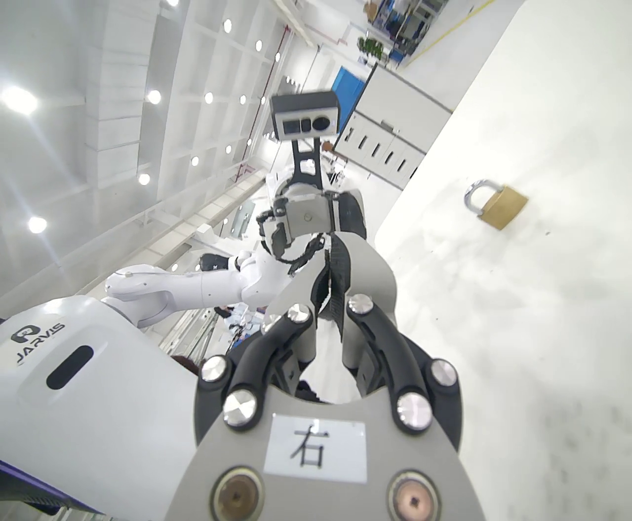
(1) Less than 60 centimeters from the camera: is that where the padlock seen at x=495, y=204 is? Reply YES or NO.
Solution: YES
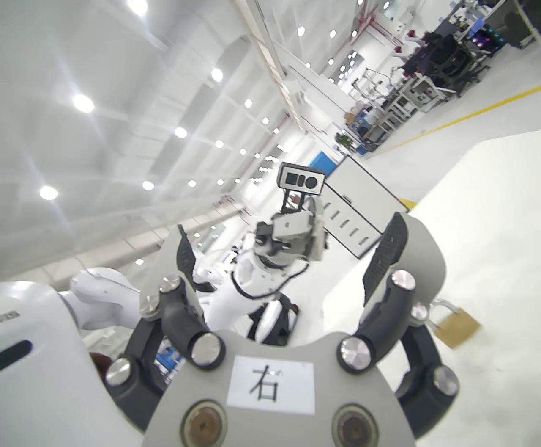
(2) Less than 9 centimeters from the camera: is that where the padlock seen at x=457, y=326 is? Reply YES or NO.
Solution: NO
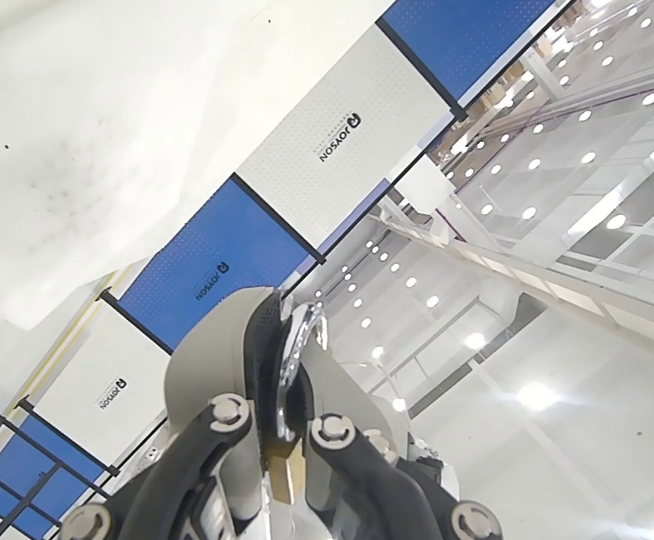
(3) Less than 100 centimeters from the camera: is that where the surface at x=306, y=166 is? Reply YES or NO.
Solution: NO
